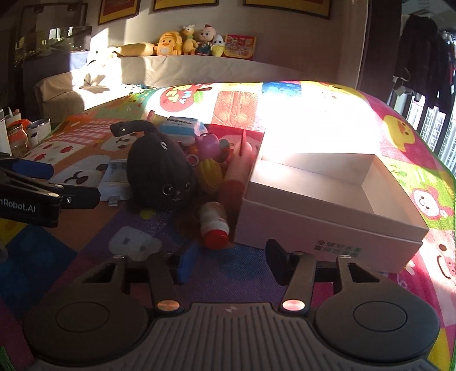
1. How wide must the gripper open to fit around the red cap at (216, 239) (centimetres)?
It's about 2.1 centimetres across.
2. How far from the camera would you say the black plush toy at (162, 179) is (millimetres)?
That's 192 millimetres.
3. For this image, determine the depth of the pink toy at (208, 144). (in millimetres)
I'd say 292 millimetres.
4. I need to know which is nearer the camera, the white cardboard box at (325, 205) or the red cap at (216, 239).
The white cardboard box is the nearer one.
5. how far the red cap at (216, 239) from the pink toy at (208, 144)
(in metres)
Roughly 0.154 metres in a straight line.
